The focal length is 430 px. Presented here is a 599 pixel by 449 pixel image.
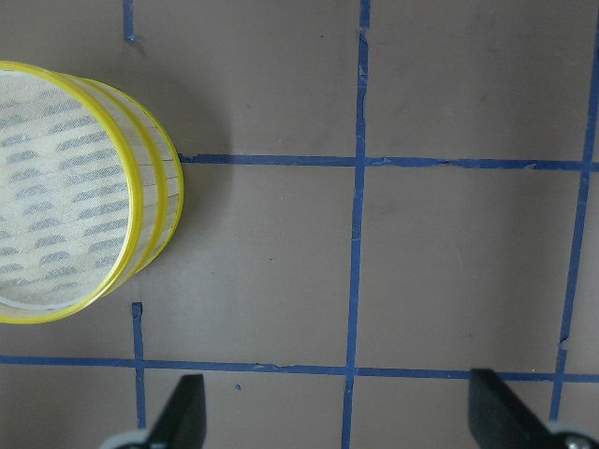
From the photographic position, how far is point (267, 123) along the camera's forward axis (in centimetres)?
46.1

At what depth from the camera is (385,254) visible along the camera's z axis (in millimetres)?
479

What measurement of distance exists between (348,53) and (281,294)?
270 mm

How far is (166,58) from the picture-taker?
0.453 meters

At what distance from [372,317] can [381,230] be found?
10.1 cm

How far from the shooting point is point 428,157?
459 mm

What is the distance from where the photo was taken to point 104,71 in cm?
45.6

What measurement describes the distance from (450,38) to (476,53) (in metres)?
0.031

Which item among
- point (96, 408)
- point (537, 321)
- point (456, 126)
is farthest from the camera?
point (96, 408)

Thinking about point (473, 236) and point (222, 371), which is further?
point (222, 371)

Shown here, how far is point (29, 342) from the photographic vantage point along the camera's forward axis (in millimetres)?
510

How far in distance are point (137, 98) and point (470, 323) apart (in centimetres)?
44.1

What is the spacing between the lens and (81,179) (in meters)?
0.391

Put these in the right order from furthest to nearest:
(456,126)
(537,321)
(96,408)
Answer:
(96,408), (537,321), (456,126)

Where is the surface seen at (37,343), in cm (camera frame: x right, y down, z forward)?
(-31.6, 14.5, 51.0)

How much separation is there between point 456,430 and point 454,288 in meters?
0.176

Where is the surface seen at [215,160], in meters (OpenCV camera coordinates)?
(-0.097, -0.066, 0.469)

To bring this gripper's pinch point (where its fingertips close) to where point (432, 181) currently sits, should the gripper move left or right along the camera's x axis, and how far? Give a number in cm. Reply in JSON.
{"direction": "right", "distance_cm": 12.6}

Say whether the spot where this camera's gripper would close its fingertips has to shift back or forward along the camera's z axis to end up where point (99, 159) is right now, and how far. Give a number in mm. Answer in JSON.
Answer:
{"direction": "forward", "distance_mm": 228}

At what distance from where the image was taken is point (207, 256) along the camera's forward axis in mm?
487

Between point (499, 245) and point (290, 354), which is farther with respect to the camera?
point (290, 354)

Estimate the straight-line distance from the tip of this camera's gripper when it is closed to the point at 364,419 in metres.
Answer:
0.399

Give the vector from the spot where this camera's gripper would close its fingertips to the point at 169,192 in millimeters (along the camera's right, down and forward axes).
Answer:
(-146, -89, 272)

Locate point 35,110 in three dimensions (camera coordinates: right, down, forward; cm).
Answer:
(-23.7, -9.7, 37.8)

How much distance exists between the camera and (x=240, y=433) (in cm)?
52.1

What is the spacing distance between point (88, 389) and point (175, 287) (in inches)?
6.73
